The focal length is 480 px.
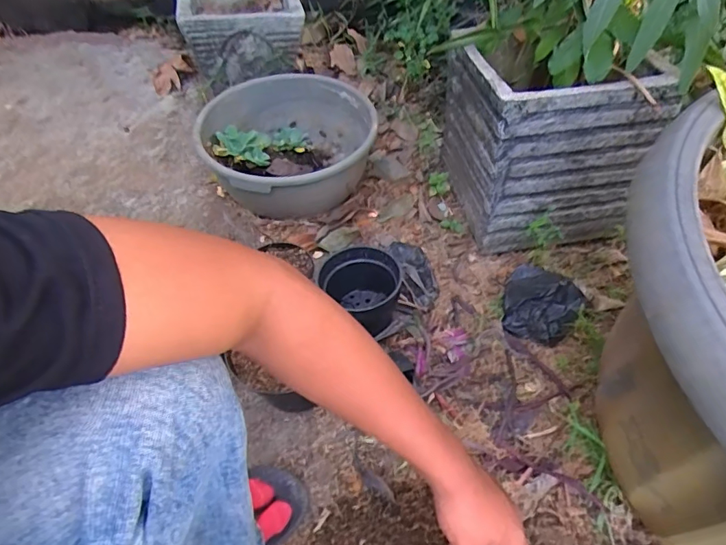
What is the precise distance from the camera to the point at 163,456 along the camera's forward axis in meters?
0.284

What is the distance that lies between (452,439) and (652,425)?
24.0 cm

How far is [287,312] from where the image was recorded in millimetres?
339

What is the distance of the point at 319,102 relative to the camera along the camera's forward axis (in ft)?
4.020

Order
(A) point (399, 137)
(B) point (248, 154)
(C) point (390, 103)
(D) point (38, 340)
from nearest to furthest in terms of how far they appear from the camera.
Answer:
(D) point (38, 340) → (B) point (248, 154) → (A) point (399, 137) → (C) point (390, 103)

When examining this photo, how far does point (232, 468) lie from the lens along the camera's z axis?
419mm

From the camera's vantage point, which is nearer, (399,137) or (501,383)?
(501,383)

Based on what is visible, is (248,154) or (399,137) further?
(399,137)

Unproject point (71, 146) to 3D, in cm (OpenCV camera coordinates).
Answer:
(-84.8, -36.6, 141.0)

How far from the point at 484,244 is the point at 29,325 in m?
0.842

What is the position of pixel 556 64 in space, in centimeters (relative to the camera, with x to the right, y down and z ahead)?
(31.7, -34.0, 79.3)

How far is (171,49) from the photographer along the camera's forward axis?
1836 mm

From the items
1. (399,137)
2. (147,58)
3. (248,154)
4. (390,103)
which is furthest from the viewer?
(147,58)

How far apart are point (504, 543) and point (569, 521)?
298 mm

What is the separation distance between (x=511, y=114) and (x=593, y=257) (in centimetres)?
38.2

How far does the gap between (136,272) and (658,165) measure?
437 millimetres

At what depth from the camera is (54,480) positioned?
10.79 inches

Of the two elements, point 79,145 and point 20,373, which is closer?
point 20,373

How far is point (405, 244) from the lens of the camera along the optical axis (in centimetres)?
97.6

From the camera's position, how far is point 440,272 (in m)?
0.952

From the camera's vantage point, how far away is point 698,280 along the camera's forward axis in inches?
13.82

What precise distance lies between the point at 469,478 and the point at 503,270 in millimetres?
599

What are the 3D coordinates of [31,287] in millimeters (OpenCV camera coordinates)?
(-150, 7, 220)
